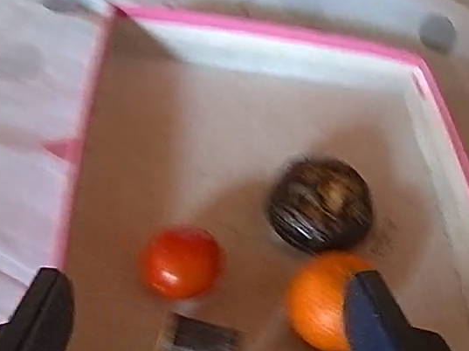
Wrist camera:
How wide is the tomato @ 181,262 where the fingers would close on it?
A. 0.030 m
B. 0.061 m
A
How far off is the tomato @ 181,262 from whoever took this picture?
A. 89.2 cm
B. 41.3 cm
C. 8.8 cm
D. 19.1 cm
D
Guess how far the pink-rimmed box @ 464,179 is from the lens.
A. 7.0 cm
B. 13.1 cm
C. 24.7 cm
C
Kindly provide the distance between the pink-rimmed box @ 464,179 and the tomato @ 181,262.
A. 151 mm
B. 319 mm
A
